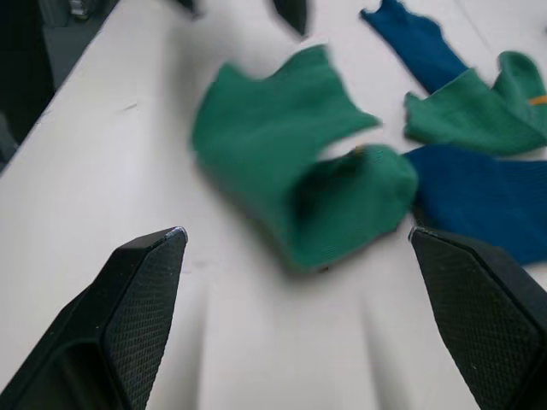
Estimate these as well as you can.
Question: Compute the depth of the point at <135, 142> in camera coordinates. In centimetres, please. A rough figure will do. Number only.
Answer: 19

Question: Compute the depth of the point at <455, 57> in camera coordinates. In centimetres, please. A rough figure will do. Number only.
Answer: 33

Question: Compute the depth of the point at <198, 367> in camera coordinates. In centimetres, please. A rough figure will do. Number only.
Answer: 13

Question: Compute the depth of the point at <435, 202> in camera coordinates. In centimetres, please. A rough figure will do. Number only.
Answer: 19

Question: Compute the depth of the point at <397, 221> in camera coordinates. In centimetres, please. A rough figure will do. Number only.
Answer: 18

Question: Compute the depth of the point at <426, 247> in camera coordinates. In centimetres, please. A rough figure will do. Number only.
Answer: 9

